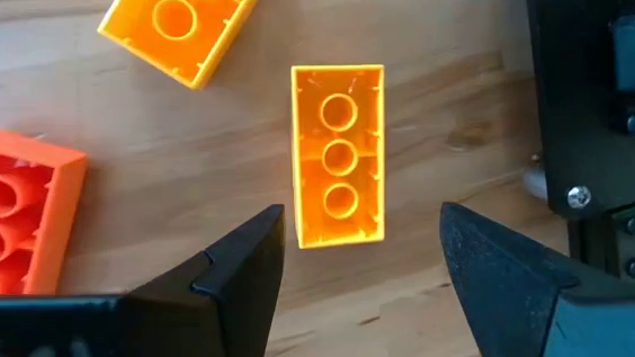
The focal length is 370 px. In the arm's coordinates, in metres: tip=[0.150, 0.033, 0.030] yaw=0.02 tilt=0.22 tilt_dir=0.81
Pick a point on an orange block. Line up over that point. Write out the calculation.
Orange block: at (339, 139)
Going straight down, the gripper lands at: (349, 194)
Offset right in the picture ~ -0.004 m
Offset up in the picture ~ 0.020 m
Picture right, in the arm's axes = (cos(yaw), sin(yaw)) = (cos(0.02), sin(0.02)) = (1.000, 0.020)
Picture up, in the arm's axes = (-sin(yaw), cos(yaw)) = (-0.020, 1.000)
Move = offset right * picture right + offset up * picture up = -0.004 * (1.000, 0.020) + 0.020 * (-0.020, 1.000) = (-0.004, 0.020) m
Goal = tip + move = (0.150, 0.033) + (-0.004, 0.020) = (0.146, 0.053) m
Distance to move = sqrt((-0.004)**2 + 0.020**2) = 0.02040 m
Already lined up (within 0.02 m)? 0.02040 >= 0.02, so no
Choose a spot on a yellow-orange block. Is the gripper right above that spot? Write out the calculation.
Yellow-orange block: at (176, 15)
Going straight down, the gripper lands at: (349, 194)
Offset right in the picture ~ -0.056 m
Offset up in the picture ~ 0.060 m
Picture right, in the arm's axes = (cos(yaw), sin(yaw)) = (cos(0.02), sin(0.02)) = (1.000, 0.020)
Picture up, in the arm's axes = (-sin(yaw), cos(yaw)) = (-0.020, 1.000)
Move = offset right * picture right + offset up * picture up = -0.056 * (1.000, 0.020) + 0.060 * (-0.020, 1.000) = (-0.057, 0.059) m
Goal = tip + move = (0.150, 0.033) + (-0.057, 0.059) = (0.093, 0.092) m
Distance to move = sqrt((-0.057)**2 + 0.059**2) = 0.082 m
Lined up (within 0.02 m)? 0.082 >= 0.02, so no
